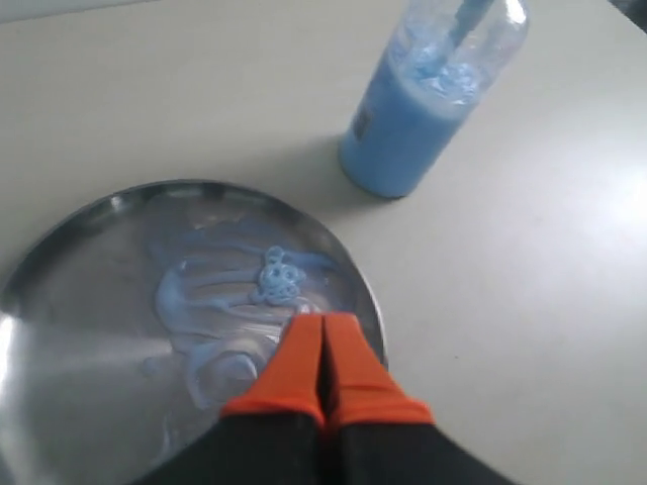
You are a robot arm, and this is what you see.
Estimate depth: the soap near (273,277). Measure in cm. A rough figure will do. 38 cm.
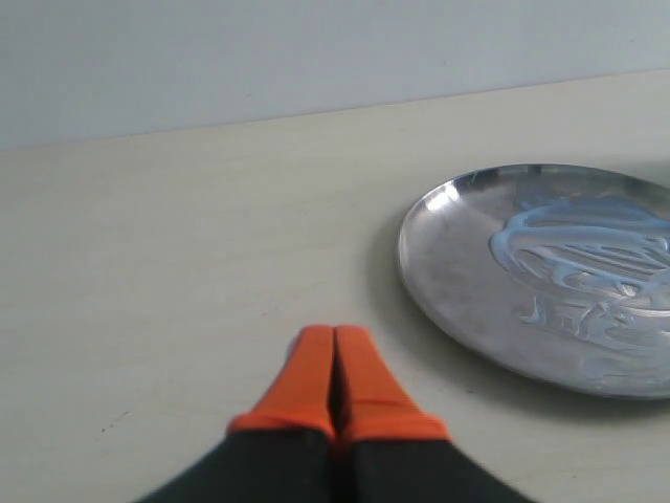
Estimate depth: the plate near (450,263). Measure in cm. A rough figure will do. 40 cm.
